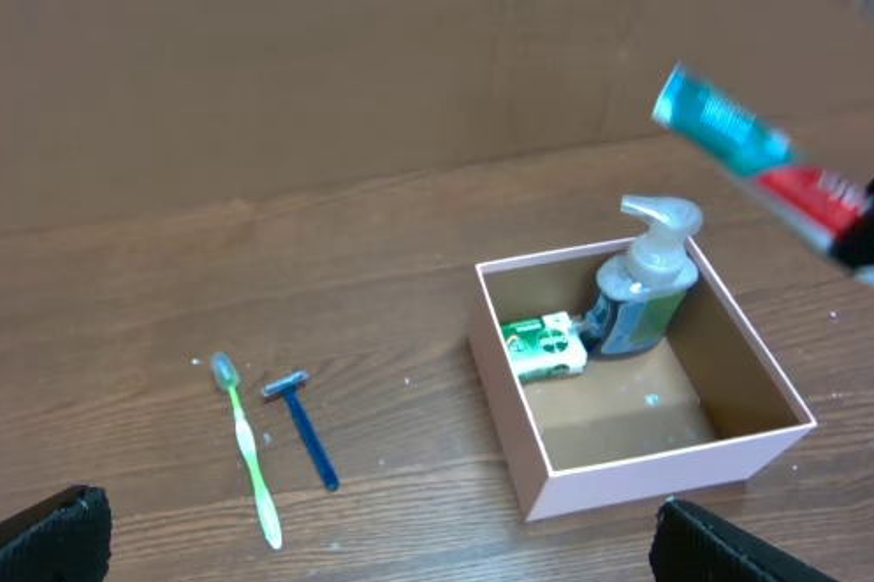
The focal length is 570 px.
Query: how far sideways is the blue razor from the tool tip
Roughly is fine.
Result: Left 9 centimetres
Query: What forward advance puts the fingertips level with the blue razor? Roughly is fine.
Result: 37 centimetres
